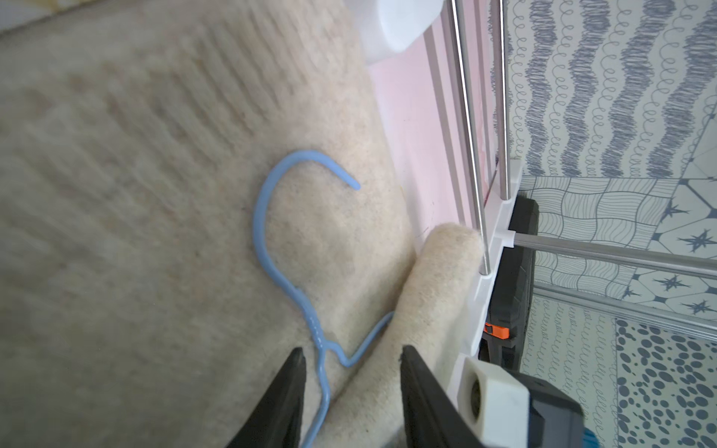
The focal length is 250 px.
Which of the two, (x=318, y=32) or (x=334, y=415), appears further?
(x=334, y=415)

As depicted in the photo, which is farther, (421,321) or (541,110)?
(541,110)

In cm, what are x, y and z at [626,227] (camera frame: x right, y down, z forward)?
(55.1, 1.6, 50.6)

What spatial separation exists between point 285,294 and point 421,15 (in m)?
0.144

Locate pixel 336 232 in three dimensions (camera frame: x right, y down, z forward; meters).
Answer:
(-0.008, 0.006, 0.118)

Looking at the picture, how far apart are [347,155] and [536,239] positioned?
0.408 metres

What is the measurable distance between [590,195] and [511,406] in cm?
56.6

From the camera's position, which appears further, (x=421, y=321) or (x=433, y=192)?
(x=433, y=192)

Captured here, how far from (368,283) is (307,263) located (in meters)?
0.050

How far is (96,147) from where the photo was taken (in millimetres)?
53

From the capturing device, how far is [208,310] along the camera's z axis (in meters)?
0.079

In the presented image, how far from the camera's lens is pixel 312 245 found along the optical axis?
107 millimetres

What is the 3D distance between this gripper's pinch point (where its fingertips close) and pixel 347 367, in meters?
0.049

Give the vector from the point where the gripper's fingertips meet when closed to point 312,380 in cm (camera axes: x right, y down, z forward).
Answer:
(-2.0, 2.1, 2.3)

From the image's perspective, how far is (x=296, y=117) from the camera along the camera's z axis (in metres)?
0.088

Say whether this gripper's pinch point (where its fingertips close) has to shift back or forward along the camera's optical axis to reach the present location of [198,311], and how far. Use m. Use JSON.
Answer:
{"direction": "back", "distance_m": 0.019}

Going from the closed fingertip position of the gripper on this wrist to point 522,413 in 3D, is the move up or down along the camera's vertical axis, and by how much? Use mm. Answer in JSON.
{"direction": "down", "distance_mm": 34}

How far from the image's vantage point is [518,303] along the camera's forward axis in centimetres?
41.7

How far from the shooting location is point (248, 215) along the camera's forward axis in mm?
83

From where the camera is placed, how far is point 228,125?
72 millimetres

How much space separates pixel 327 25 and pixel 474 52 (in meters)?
0.335

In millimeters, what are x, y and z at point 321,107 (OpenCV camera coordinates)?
(-12, -40, 96)

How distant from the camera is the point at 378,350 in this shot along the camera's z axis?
0.145 m

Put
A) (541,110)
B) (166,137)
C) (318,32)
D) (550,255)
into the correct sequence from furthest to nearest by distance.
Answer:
(550,255)
(541,110)
(318,32)
(166,137)

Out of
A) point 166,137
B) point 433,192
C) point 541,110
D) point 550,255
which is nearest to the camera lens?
point 166,137

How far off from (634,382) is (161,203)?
2.969 ft

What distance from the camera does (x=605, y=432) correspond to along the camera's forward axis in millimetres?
528
